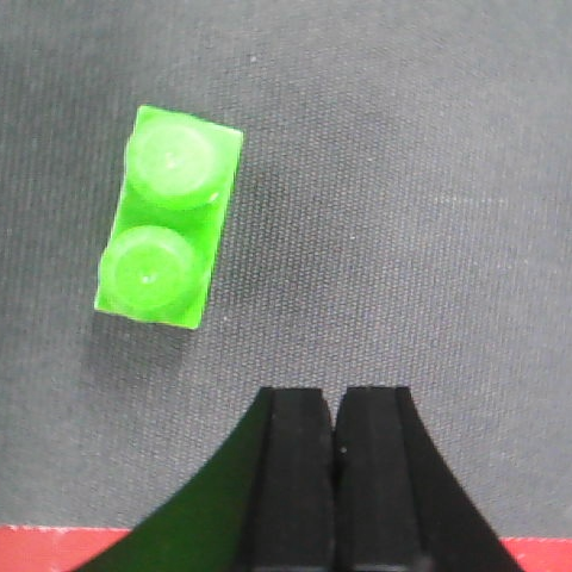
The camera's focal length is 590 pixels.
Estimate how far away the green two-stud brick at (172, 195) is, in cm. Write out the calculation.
Actual size ≈ 6.1 cm
Opposite edges: (144, 321), (191, 115)
Apparent size = √((191 - 144)² + (321 - 115)²) = 211 px
Distance from the camera = focal length · actual size / apparent size = 590 · 6.1 / 211 = 17.1 cm
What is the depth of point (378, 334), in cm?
23.3
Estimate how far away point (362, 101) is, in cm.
22.6
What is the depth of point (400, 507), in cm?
7.5
